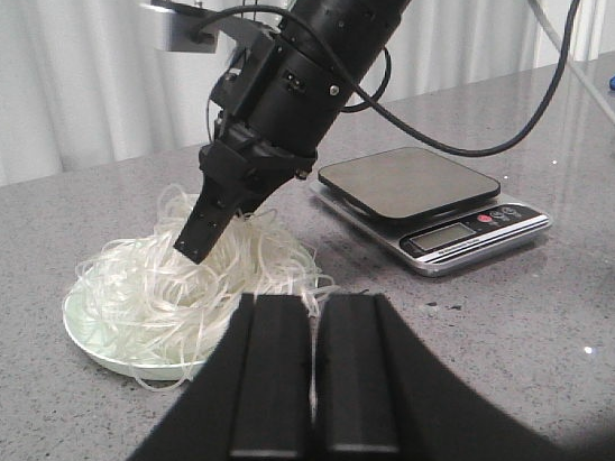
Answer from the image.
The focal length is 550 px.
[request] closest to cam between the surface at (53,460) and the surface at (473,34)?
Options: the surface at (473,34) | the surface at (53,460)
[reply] the surface at (53,460)
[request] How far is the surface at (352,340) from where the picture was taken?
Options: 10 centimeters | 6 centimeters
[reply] 10 centimeters
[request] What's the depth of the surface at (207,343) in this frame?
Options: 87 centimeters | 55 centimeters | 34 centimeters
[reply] 34 centimeters
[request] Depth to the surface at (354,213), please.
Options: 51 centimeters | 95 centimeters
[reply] 51 centimeters
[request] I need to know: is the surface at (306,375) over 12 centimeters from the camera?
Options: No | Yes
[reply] No
